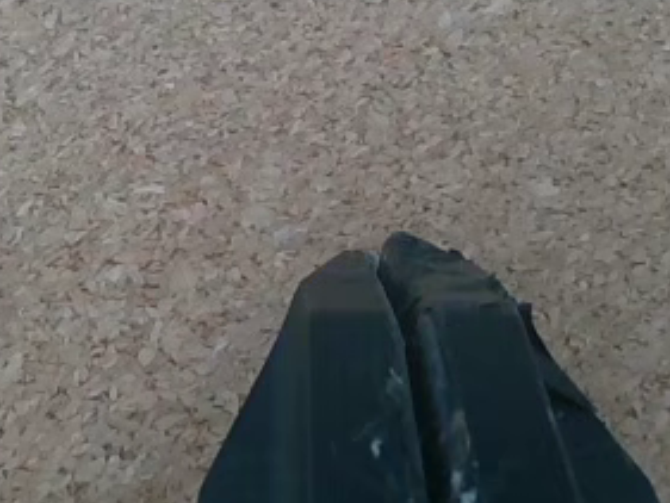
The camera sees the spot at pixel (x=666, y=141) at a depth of 121 mm.
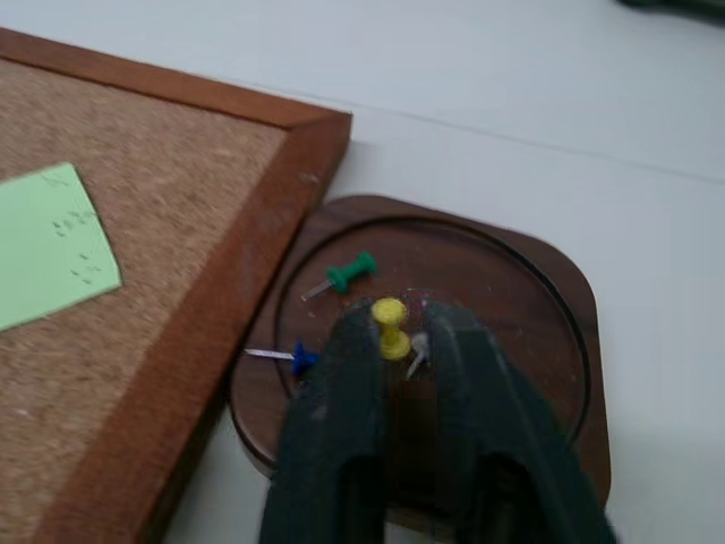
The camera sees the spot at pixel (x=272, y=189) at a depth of 139 mm.
